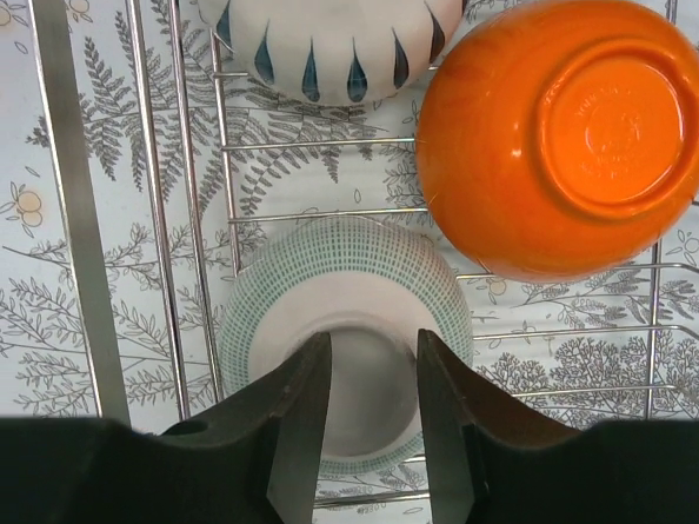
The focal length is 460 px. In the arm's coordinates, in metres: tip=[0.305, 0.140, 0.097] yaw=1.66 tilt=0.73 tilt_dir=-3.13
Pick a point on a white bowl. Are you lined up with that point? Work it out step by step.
White bowl: pixel (331, 50)
Going straight down, the gripper lands at: (372, 338)
Gap right in the image ≈ -0.013 m
Gap up in the image ≈ 0.092 m
Image right, in the arm's axes = (cos(yaw), sin(yaw)) = (cos(1.66), sin(1.66)) = (-0.089, 0.996)
Image up, in the arm's axes = (-sin(yaw), cos(yaw)) = (-0.996, -0.089)
Move = gap right × image right + gap up × image up = -0.013 × (-0.089, 0.996) + 0.092 × (-0.996, -0.089) = (-0.090, -0.021) m
Target = tip + move = (0.305, 0.140) + (-0.090, -0.021) = (0.215, 0.119) m
Length of the move = √((-0.090)² + (-0.021)²) = 0.092 m
Lined up (within 0.02 m)? 0.092 ≥ 0.02, so no
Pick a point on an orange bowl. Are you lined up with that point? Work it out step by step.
Orange bowl: pixel (568, 118)
Going straight down, the gripper lands at: (372, 338)
Gap right in the image ≈ 0.061 m
Gap up in the image ≈ 0.070 m
Image right, in the arm's axes = (cos(yaw), sin(yaw)) = (cos(1.66), sin(1.66)) = (-0.089, 0.996)
Image up, in the arm's axes = (-sin(yaw), cos(yaw)) = (-0.996, -0.089)
Move = gap right × image right + gap up × image up = 0.061 × (-0.089, 0.996) + 0.070 × (-0.996, -0.089) = (-0.075, 0.055) m
Target = tip + move = (0.305, 0.140) + (-0.075, 0.055) = (0.230, 0.195) m
Length of the move = √((-0.075)² + 0.055²) = 0.093 m
Lined up (within 0.02 m)? 0.093 ≥ 0.02, so no
